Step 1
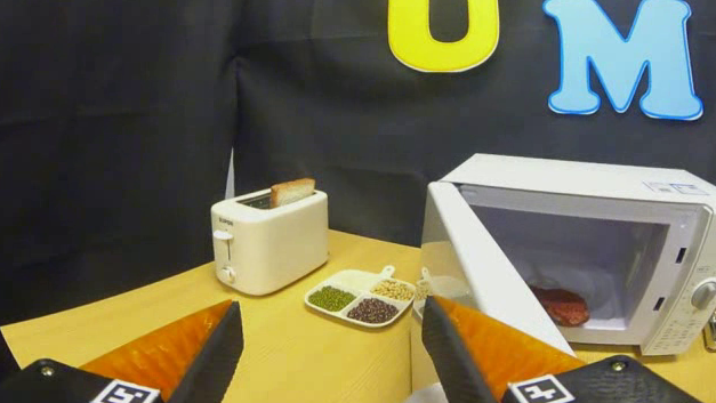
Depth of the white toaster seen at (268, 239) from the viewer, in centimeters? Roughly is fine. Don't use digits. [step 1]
Fifty-four centimetres
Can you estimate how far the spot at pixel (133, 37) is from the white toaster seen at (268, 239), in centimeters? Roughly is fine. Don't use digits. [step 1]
Sixty-five centimetres
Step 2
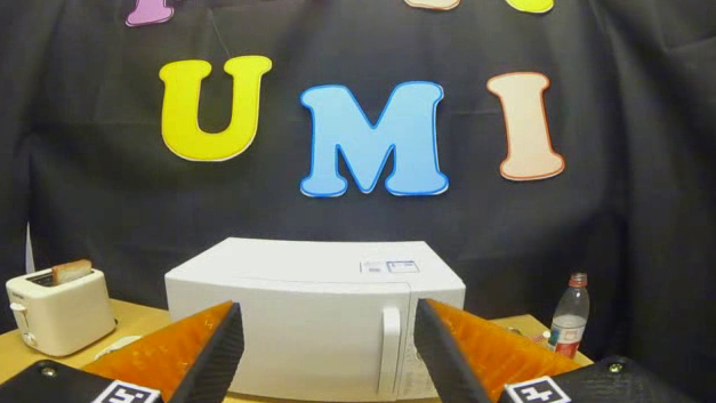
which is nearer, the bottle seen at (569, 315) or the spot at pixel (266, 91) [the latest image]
The bottle seen at (569, 315)
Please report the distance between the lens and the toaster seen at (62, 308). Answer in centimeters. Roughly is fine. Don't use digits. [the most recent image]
Forty-eight centimetres
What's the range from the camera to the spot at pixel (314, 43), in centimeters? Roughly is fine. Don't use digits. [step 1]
Eighty-eight centimetres
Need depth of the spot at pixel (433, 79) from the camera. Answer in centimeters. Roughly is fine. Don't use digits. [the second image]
Eighty-seven centimetres
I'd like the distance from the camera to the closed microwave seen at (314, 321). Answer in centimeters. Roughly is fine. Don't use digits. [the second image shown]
Forty-six centimetres
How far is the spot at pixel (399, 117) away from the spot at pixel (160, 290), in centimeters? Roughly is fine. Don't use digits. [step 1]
Sixty-six centimetres
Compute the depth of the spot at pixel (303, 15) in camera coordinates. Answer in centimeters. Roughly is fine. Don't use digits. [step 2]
Eighty-nine centimetres
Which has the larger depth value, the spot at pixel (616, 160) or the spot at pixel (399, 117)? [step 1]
The spot at pixel (399, 117)
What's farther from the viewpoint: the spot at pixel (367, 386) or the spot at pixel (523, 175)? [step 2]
The spot at pixel (523, 175)
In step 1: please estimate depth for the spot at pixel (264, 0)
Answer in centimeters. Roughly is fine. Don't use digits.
Eighty-nine centimetres
